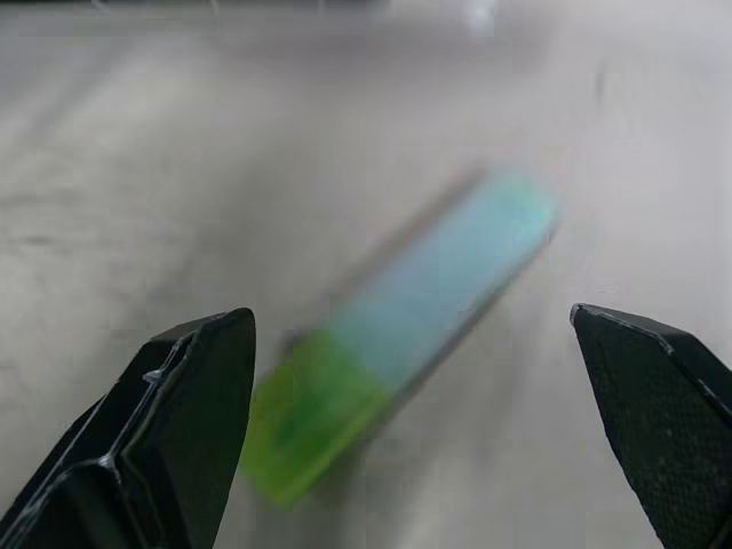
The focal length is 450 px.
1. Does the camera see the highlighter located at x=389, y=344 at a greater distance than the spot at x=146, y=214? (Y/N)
N.
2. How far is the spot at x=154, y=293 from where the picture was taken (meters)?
It's roughly 0.129 m from the lens.
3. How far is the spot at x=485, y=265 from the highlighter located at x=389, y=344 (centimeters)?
About 3.8 cm, straight-line.
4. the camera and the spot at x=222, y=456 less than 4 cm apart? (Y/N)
N.
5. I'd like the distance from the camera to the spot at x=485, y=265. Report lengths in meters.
0.131 m or so.
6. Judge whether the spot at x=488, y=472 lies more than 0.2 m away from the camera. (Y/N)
N.
